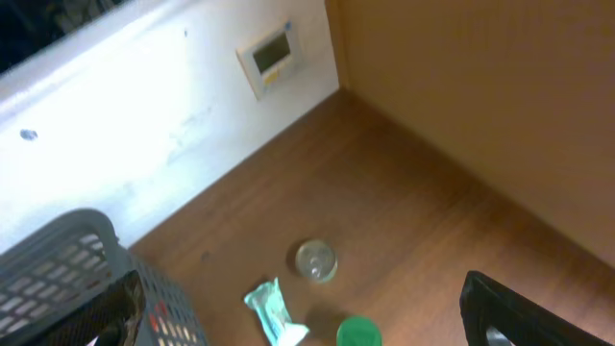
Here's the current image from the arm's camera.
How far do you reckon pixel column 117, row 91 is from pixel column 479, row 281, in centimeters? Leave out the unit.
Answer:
55.6
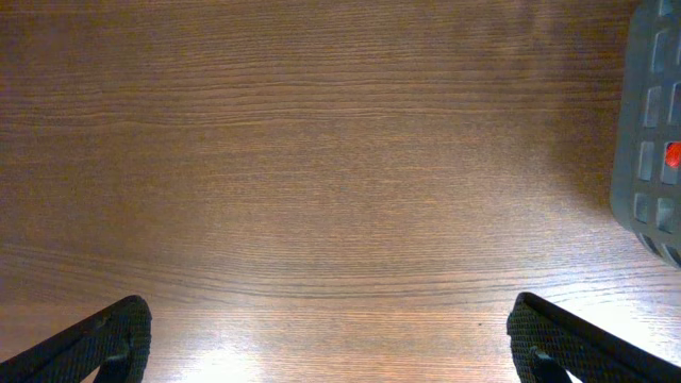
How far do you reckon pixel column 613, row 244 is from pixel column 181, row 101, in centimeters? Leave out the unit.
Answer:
39.9
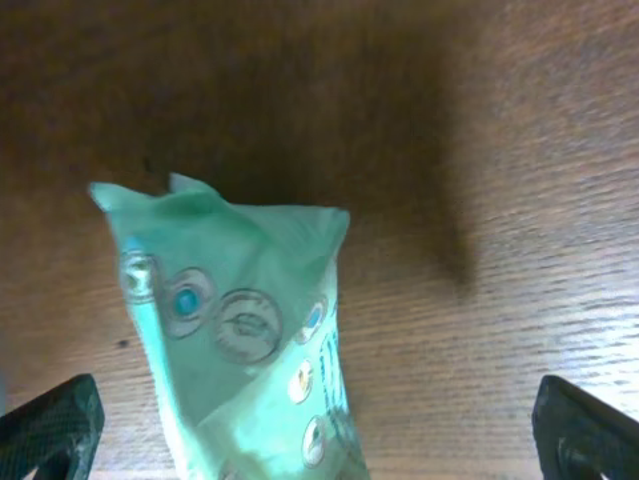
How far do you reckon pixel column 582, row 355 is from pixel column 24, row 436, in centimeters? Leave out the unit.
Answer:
12.9
